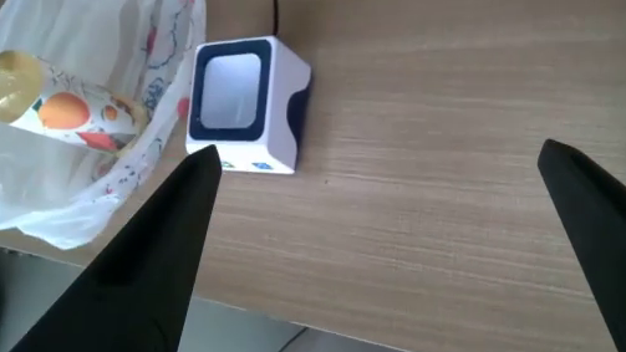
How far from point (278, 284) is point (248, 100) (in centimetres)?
16.7

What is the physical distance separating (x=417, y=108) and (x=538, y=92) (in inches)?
3.82

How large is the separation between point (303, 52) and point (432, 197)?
0.206 meters

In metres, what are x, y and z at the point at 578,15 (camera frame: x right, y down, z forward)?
(0.214, -0.130, 0.309)

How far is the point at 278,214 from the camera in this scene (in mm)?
389

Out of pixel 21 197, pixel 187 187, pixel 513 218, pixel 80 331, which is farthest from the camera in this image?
pixel 21 197

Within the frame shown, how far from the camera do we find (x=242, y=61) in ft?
1.209

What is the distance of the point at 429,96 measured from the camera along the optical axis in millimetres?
350

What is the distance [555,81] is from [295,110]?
22.2cm

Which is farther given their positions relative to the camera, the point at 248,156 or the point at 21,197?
the point at 21,197

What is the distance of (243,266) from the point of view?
15.49 inches

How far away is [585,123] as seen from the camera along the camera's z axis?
28.8cm

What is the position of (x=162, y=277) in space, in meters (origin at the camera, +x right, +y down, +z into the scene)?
(-0.030, 0.021, 0.084)

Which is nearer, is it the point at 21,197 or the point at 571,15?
the point at 571,15

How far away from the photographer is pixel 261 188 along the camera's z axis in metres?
0.405

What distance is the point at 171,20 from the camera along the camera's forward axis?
0.526m

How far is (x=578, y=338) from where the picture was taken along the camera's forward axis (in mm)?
259
